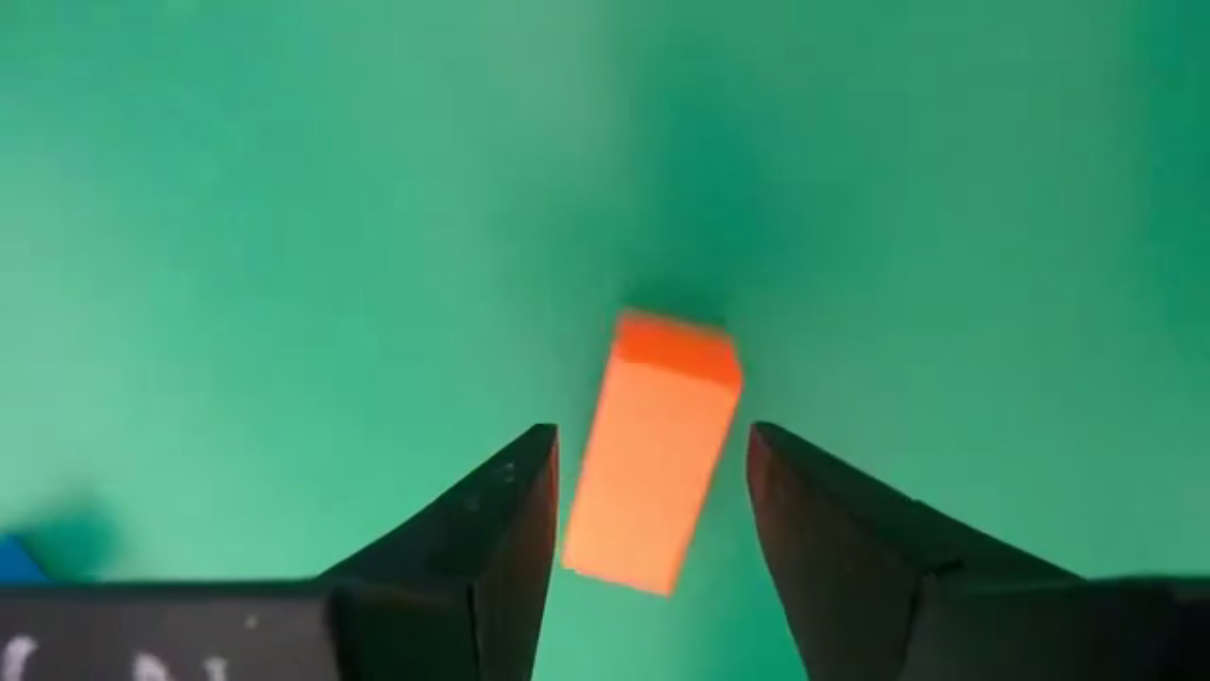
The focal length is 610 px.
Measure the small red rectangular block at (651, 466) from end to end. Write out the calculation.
True size ≈ 6.5 cm
Endpoints: (624, 583), (688, 314)
Size in pixels = √((688 − 624)² + (583 − 314)²) = 277 px
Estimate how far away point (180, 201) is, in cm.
15.7
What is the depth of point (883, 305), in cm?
14.6
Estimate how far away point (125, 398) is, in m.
0.180
